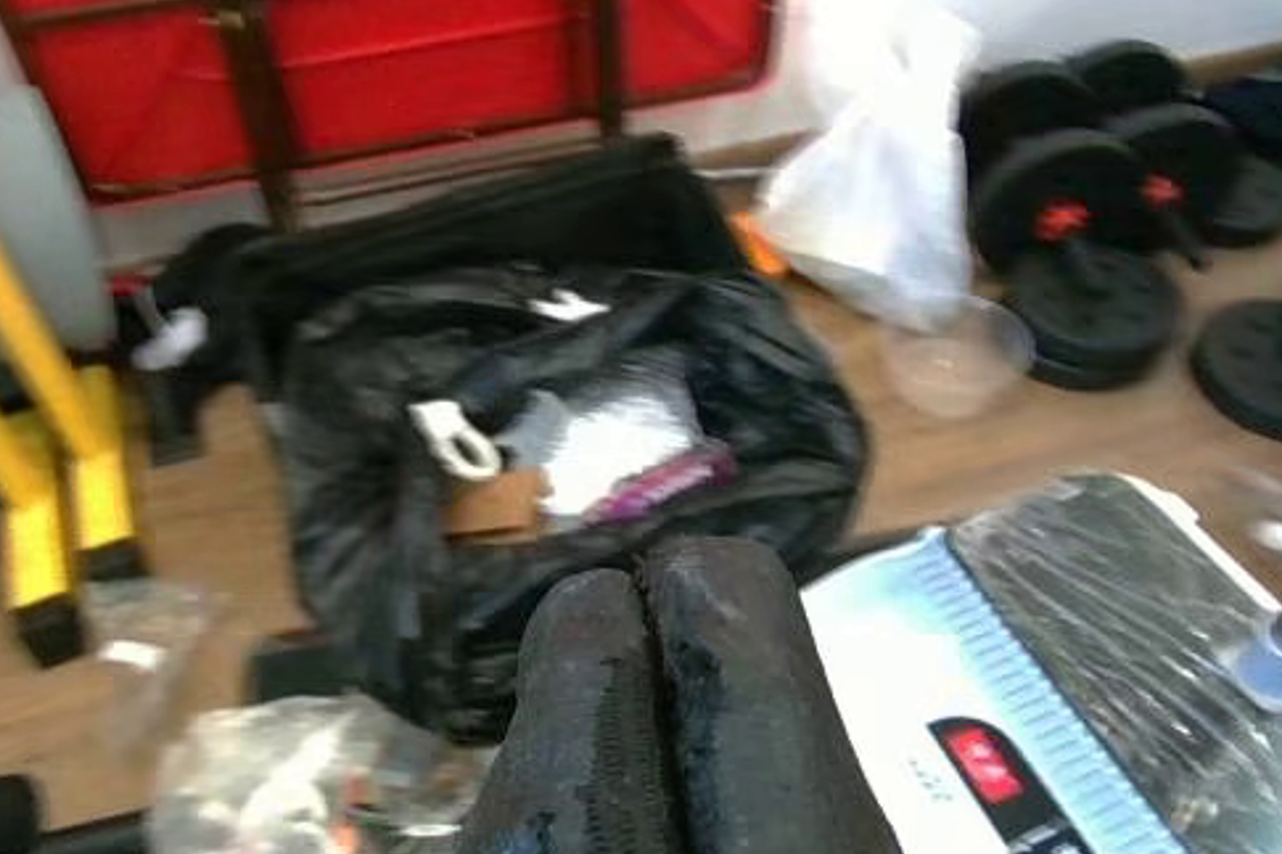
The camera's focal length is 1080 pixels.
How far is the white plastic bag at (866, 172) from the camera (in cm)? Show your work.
Actual size ≈ 30.2 cm
Opposite edges: (862, 311), (871, 52)
Size in the image = √((871 - 862)² + (311 - 52)²) = 259 px
Depth = focal length · actual size / size in the image = 1080 · 30.2 / 259 = 125.9 cm
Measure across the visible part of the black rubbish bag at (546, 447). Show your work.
Actual size ≈ 48.0 cm
Opposite edges: (301, 584), (789, 313)
Size in the image = √((789 - 301)² + (584 - 313)²) = 558 px
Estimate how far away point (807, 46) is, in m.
1.318
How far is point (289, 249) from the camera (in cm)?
97.7
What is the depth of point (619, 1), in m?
1.146
